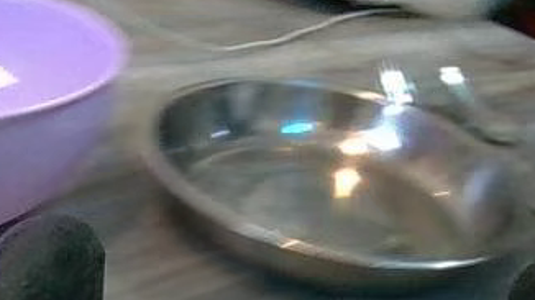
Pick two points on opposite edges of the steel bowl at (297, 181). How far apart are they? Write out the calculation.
Real size ≈ 15.2 cm
Endpoints: (144, 155), (514, 219)
Apparent size = √((514 − 144)² + (219 − 155)²) = 375 px
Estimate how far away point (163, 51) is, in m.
0.450
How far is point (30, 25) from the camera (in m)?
0.275
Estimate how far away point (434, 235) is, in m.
0.290
